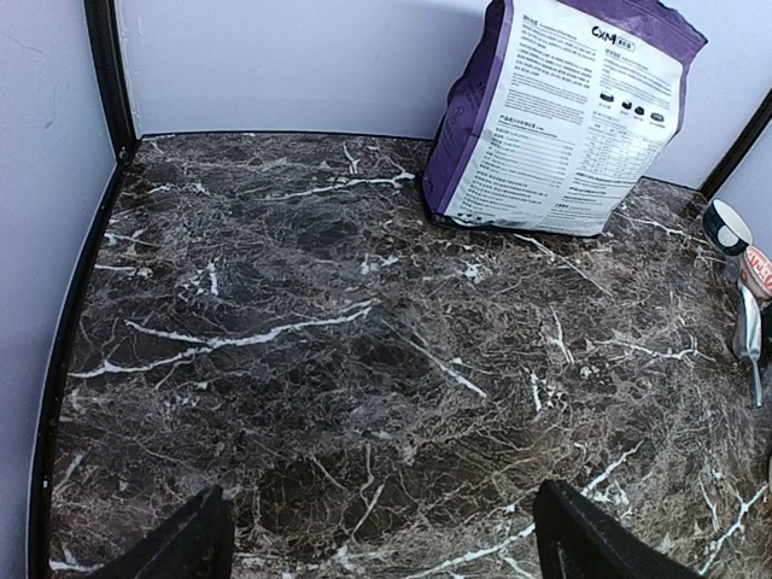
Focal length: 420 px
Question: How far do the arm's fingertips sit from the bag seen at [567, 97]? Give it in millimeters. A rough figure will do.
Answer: 382 mm

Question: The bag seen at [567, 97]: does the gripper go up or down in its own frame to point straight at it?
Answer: up

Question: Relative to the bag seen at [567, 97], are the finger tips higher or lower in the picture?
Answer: lower

